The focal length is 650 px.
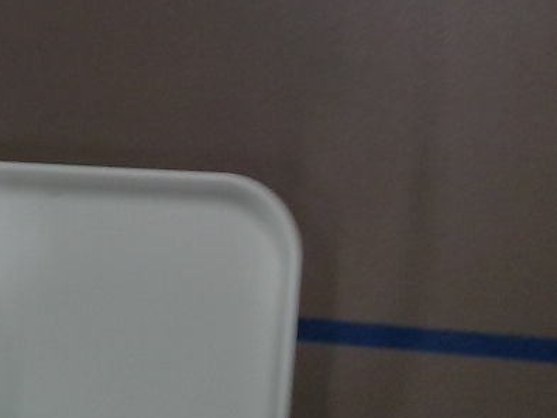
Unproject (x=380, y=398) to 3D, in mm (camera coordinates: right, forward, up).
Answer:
(41, 280, -78)

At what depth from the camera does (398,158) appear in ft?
0.919

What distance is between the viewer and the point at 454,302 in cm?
28.0

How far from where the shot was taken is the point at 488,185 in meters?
0.280

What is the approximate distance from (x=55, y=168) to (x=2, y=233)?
3.8 centimetres

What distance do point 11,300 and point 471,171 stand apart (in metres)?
0.203

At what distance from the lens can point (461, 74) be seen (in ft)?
0.919

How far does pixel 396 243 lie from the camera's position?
0.280 metres

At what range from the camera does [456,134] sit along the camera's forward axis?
280 millimetres

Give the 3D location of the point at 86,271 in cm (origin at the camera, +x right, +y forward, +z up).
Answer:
(-8.2, 27.7, -2.7)

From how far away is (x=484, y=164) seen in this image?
11.01 inches

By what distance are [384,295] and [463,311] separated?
3.2 cm

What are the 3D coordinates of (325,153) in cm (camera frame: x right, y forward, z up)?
(2.0, 28.0, 2.4)

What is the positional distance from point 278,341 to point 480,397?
0.085m

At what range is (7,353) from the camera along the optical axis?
0.276m

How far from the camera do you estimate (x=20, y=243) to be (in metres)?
0.276

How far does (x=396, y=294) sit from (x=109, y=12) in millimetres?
174

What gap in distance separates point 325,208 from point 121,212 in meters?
0.087
